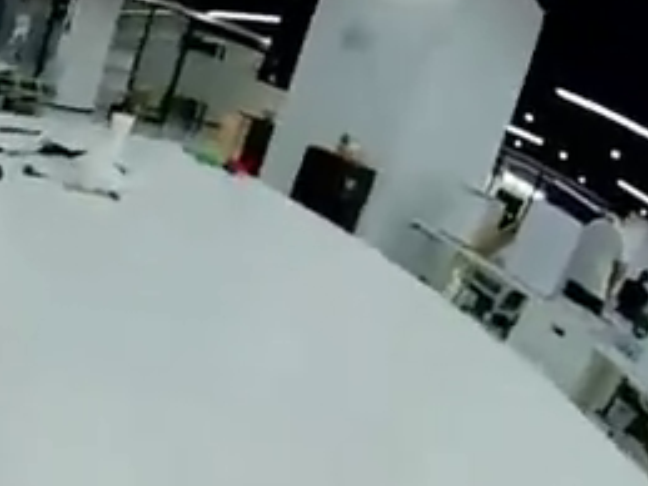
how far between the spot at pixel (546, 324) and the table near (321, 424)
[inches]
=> 77.9in
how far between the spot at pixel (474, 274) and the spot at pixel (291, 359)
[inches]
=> 86.1in
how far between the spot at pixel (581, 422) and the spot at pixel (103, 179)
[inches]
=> 39.4in
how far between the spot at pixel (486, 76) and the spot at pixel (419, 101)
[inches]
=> 21.6in
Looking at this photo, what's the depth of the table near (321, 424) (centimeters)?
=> 46.2cm
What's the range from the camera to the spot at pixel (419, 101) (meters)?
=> 2.573m
